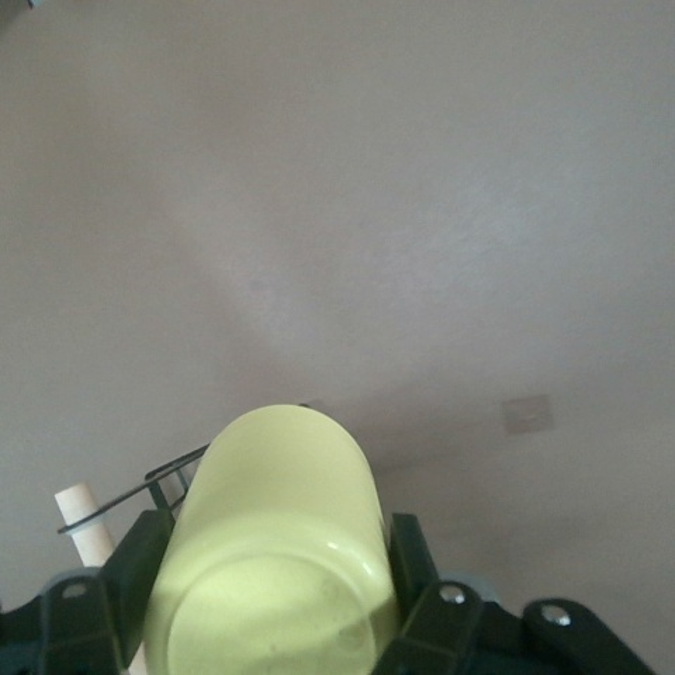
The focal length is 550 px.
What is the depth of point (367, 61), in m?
0.367
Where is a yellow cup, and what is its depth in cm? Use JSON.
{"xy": [276, 584], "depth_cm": 12.0}
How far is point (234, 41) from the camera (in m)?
0.385
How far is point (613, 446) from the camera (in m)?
0.341
